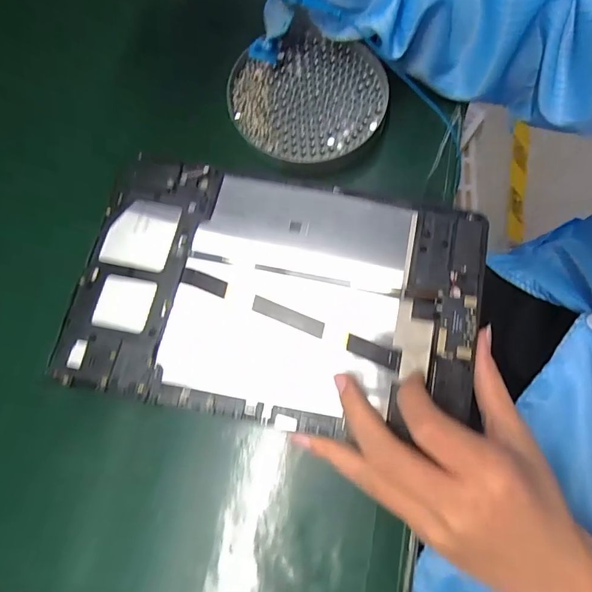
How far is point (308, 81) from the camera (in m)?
0.311
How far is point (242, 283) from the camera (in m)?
0.258
